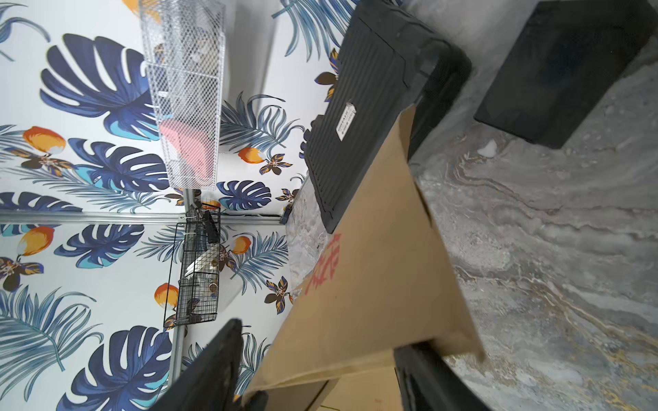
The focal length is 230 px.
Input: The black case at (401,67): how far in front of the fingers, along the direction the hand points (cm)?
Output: 30.5cm.
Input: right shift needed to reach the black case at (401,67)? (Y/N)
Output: Y
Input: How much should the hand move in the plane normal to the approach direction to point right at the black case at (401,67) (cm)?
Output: 11.2cm right, 10.0cm up.
